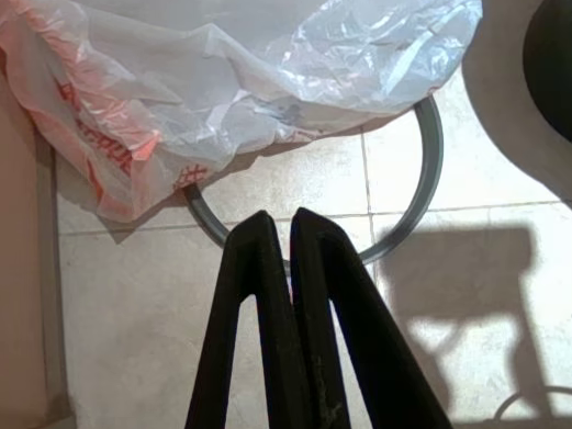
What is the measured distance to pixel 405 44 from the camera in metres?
0.655

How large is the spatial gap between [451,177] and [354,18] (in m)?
0.186

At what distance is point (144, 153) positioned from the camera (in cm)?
52.1

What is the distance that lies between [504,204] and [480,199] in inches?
0.93

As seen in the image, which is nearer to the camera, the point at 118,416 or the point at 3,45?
the point at 3,45

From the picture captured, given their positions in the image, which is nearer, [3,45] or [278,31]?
[3,45]

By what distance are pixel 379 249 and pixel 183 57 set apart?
0.866ft

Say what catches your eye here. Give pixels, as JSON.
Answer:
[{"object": "ring", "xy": [424, 191]}]

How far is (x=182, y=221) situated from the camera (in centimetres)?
69.3

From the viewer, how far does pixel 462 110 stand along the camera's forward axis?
2.398 feet

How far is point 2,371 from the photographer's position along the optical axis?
0.516 meters

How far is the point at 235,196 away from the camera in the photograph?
697 mm

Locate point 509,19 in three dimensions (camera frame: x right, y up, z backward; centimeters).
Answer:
(21.9, 19.4, -75.7)

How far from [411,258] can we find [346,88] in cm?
17.6

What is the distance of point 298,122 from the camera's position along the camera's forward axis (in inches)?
25.80

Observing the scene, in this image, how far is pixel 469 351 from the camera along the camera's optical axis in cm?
68.2

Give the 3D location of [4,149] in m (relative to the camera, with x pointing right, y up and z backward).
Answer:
(-0.222, 0.051, -0.546)

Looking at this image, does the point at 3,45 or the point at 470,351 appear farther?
the point at 470,351
